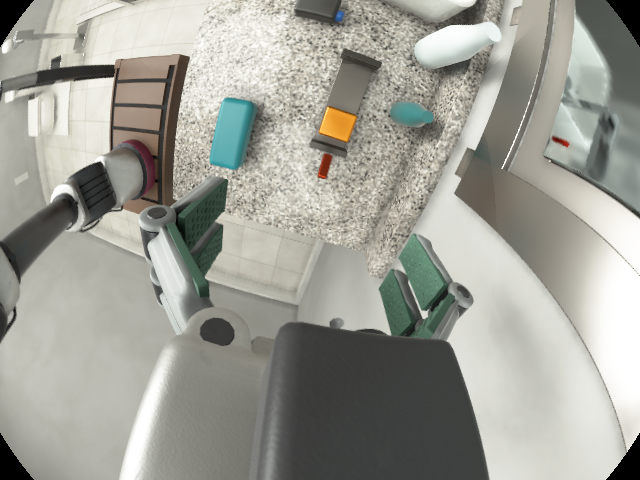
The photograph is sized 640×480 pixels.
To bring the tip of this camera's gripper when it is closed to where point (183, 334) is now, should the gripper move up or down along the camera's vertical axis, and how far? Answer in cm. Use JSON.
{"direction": "down", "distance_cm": 2.0}

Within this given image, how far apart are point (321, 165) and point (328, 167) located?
0.01 metres

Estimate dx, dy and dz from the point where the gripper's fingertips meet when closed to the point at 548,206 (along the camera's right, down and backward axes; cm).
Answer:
(25.4, -3.8, -1.8)

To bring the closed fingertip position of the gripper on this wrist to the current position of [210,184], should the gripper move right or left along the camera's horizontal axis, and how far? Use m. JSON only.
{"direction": "left", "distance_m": 0.051}

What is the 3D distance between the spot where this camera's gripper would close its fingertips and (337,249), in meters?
0.97

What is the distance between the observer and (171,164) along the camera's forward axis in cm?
52.9

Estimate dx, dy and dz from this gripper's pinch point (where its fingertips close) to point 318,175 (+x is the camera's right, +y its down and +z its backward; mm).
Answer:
(1, -117, -258)

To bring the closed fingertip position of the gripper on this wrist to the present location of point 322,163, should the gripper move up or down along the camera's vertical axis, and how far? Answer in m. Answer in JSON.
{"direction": "up", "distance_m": 0.140}

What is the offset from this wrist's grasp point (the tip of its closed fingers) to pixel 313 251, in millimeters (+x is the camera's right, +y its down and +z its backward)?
(-43, 81, -1470)

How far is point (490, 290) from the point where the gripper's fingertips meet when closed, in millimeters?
253

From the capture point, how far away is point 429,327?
6.8 centimetres

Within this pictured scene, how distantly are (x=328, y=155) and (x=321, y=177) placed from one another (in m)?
0.04

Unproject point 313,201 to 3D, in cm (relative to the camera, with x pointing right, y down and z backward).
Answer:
(-1.6, -9.5, -55.2)

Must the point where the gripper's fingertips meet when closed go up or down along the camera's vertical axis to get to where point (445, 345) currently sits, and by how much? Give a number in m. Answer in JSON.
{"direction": "down", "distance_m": 0.017}

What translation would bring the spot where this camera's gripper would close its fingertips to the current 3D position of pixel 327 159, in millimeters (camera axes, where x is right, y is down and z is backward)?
(18, -149, -260)

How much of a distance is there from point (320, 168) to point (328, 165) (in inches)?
0.63

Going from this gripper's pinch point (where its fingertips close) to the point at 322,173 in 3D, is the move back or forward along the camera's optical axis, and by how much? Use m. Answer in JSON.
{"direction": "forward", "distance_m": 0.258}

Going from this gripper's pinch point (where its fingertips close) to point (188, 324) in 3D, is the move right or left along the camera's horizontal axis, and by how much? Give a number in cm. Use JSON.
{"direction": "left", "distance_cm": 2.7}

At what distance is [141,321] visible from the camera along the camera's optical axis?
1.20 metres

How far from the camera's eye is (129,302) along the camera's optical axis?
1263 millimetres
